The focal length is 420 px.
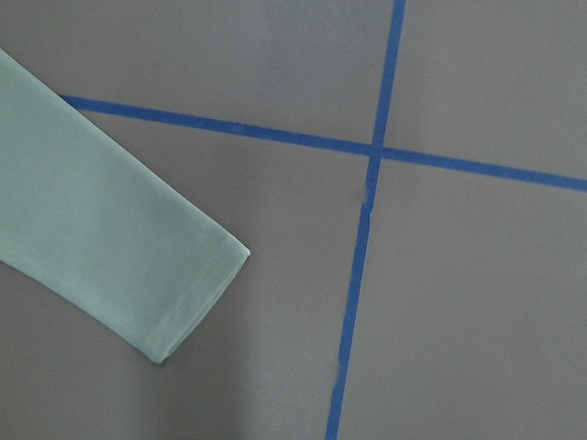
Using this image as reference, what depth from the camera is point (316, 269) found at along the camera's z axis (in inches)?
14.46

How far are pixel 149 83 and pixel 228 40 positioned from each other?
7.8 centimetres

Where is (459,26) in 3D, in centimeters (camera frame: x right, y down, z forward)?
(14.3, -16.8, 36.9)

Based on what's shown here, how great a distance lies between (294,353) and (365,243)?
0.113m

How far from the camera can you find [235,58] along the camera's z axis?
36.6cm

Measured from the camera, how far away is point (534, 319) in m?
0.371

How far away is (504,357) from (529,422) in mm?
61

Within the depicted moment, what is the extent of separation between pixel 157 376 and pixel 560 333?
354mm

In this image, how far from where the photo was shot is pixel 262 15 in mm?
366

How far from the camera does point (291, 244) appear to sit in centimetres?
36.7

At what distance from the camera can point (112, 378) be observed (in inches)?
14.33

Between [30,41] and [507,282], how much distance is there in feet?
1.518

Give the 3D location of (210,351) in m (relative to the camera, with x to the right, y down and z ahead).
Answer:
(-0.072, 0.115, 0.365)

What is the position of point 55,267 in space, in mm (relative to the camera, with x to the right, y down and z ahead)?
(-204, 42, 362)

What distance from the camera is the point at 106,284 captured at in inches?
14.29

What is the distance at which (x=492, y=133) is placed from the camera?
1.214 ft

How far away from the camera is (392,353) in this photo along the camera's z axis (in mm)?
369

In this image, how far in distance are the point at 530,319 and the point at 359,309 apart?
150mm
